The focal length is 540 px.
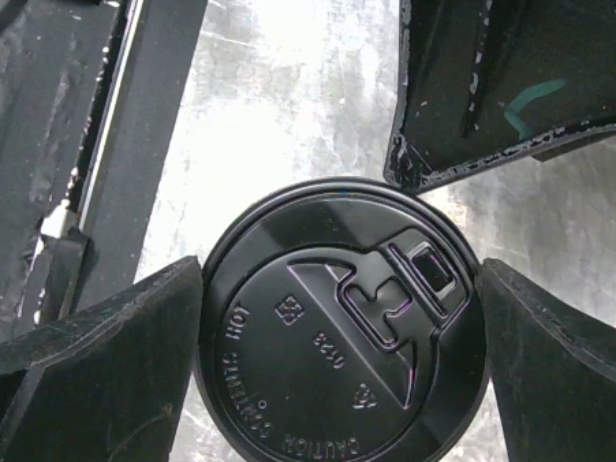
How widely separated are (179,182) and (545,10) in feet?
0.673

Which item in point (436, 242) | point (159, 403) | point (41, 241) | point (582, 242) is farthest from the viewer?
point (41, 241)

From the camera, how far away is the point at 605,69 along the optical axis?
0.103 m

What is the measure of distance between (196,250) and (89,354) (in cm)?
18.4

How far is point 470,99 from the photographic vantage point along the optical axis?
0.416ft

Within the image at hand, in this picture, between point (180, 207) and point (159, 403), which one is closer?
point (159, 403)

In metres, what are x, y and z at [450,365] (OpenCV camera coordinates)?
(0.036, 0.034, 0.136)

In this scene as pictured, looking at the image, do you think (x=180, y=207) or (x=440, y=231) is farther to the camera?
(x=180, y=207)

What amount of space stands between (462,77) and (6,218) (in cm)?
24.3

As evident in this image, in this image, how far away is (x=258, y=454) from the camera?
0.487 feet

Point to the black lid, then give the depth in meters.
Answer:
(336, 373), 0.145 meters

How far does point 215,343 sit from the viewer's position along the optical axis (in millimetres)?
118

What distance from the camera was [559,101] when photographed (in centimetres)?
11.3

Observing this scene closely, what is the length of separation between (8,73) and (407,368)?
25.7 centimetres

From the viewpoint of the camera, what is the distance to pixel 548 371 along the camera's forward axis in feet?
0.240

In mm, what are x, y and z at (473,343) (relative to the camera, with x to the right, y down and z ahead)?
(30, 21, 96)

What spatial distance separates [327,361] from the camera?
14.5 centimetres

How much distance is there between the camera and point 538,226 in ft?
0.855
